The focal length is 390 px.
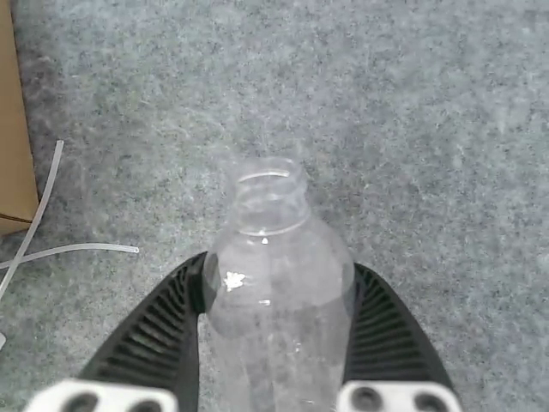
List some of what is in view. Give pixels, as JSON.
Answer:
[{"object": "clear plastic bottle", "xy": [274, 293]}]

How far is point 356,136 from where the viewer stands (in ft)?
0.727

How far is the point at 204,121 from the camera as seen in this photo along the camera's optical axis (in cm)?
22.9

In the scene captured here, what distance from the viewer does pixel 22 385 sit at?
206mm

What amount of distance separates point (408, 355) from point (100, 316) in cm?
18.0

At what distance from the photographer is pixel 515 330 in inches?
7.76

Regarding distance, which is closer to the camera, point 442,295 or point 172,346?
point 172,346

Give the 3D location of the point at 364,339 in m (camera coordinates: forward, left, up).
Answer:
(0.095, -0.020, -0.033)

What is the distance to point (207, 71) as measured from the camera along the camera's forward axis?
9.25 inches

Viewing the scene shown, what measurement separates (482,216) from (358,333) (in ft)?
0.476

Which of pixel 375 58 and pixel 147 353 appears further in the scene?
pixel 375 58

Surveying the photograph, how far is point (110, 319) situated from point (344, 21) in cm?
22.0

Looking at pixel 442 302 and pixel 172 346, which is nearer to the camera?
pixel 172 346

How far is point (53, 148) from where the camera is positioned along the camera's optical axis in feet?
0.755

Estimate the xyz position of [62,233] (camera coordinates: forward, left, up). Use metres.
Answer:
(0.220, 0.125, -0.015)

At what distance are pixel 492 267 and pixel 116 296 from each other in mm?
203

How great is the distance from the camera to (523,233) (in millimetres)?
206

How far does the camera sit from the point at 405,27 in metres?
0.234
